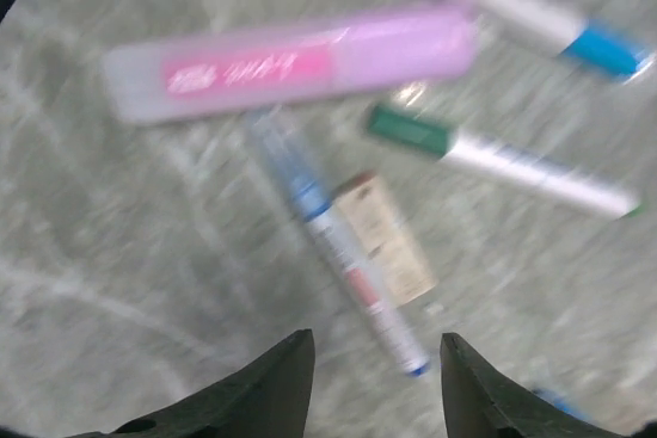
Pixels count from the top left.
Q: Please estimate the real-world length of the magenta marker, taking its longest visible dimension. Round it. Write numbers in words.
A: Twelve centimetres
